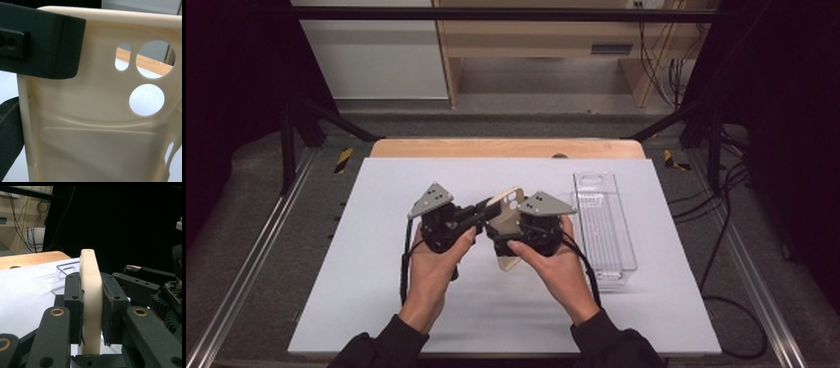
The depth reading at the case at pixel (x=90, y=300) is 91 millimeters.
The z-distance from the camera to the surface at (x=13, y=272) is 418 millimeters.
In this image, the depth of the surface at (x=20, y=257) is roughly 533 millimeters.
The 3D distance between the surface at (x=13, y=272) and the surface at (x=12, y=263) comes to 80 millimeters.
